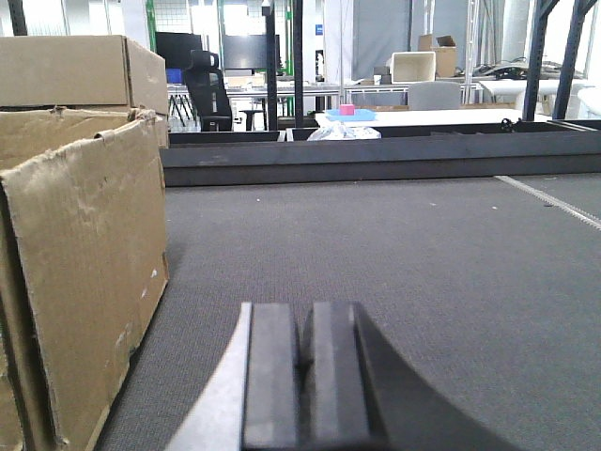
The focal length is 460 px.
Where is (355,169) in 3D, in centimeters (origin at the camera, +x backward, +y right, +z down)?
(-102.7, 12.4, -8.8)

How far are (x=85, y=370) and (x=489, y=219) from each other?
624mm

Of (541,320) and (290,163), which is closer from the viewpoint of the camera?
(541,320)

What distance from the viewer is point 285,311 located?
0.104 m

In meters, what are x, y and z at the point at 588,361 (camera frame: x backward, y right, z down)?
(-0.382, 0.237, 0.125)

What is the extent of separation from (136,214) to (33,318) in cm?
19.5

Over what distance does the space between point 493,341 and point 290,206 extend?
0.467 metres

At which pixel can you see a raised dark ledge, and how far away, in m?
(376, 155), 1.023 m

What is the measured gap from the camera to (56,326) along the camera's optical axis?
9.97 inches

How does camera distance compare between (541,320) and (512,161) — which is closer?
(541,320)

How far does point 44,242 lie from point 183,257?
37.0 cm

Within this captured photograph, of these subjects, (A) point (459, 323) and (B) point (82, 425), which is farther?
(A) point (459, 323)

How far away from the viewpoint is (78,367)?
279mm

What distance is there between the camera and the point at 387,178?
1039mm

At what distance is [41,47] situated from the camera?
2.841 feet

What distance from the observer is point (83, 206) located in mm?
295

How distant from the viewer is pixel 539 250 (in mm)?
607

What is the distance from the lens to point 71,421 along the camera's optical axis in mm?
266
